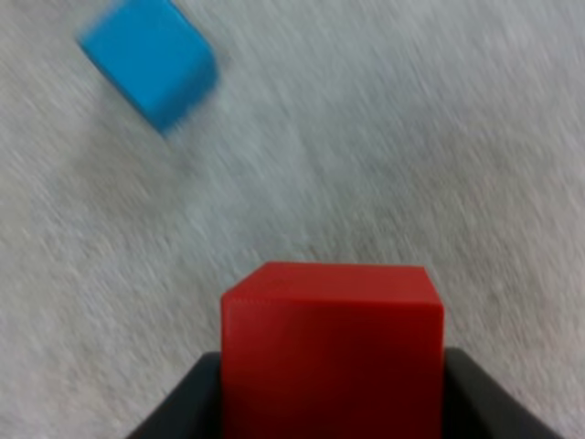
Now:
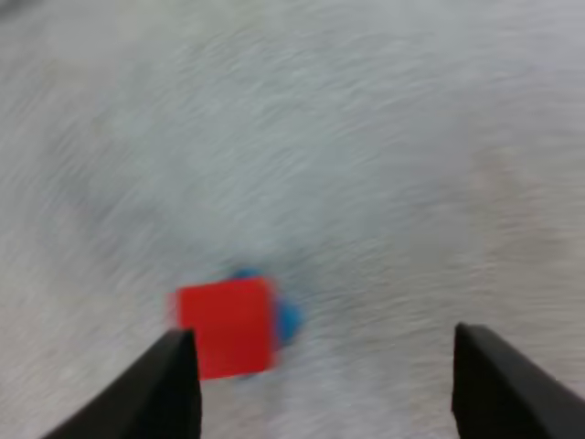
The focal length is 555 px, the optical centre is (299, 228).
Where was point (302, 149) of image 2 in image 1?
out of view
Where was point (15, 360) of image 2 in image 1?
out of view
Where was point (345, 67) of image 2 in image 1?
out of view
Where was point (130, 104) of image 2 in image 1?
out of view
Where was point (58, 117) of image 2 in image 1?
out of view
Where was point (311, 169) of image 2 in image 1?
out of view
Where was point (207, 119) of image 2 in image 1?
out of view
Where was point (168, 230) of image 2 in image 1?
out of view
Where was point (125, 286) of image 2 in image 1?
out of view
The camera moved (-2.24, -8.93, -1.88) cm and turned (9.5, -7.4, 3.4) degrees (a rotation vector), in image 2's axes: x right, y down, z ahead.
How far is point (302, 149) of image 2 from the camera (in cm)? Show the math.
Same point in image 1: out of view, so can't triangulate
Depth by eye ≈ 31.7 cm
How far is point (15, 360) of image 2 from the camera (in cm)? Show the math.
Same point in image 1: out of view, so can't triangulate
Depth by eye ≈ 30.0 cm
